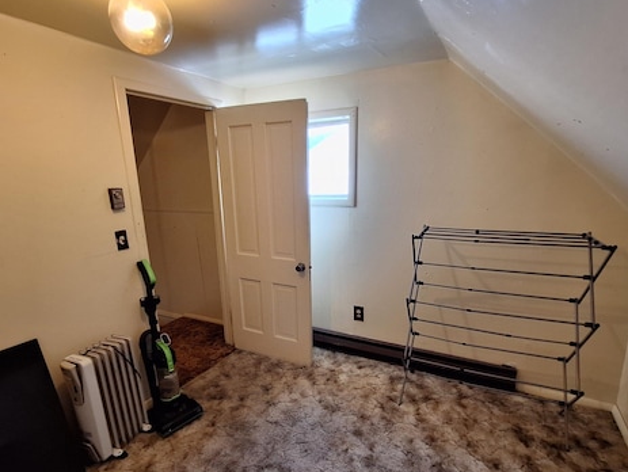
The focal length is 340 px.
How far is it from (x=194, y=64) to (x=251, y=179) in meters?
0.85

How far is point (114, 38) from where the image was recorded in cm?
189

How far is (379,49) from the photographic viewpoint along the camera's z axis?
2.16 metres

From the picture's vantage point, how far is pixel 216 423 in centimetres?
206

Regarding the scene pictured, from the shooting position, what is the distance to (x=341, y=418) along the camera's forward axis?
210 cm

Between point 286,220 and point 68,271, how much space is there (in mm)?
1404

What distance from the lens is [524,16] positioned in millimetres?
866

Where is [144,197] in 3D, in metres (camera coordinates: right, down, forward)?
(-1.86, -0.41, 3.70)

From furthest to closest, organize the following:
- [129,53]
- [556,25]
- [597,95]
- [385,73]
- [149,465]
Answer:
[385,73]
[129,53]
[149,465]
[597,95]
[556,25]

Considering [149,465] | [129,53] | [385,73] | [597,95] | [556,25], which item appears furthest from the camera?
[385,73]

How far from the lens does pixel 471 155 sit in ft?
7.80

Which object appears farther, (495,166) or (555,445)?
(495,166)

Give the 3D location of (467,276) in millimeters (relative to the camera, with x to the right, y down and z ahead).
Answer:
(1094, 299, 2469)

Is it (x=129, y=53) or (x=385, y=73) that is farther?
(x=385, y=73)

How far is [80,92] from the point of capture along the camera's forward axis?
6.11ft

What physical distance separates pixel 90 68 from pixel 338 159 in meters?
1.75

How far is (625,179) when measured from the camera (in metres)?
1.47

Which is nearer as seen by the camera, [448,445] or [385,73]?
[448,445]

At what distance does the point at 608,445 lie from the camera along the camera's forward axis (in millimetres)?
1890

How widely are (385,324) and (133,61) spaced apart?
8.54 feet

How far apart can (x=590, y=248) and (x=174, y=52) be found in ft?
8.64

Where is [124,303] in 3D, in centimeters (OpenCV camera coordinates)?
(-120, 43, 208)

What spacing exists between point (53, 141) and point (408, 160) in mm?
2192
